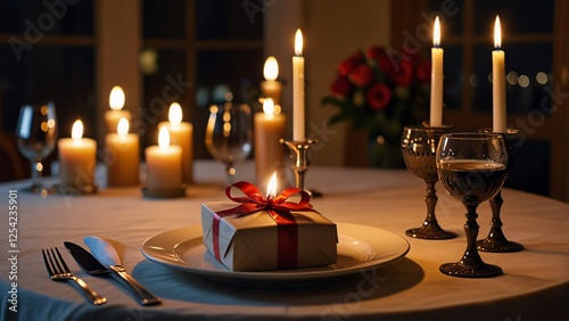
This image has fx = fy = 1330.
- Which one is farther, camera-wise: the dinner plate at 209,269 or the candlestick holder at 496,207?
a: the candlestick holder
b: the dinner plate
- a
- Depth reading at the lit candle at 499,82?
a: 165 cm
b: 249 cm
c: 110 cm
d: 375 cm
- a
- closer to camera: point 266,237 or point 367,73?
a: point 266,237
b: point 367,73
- a
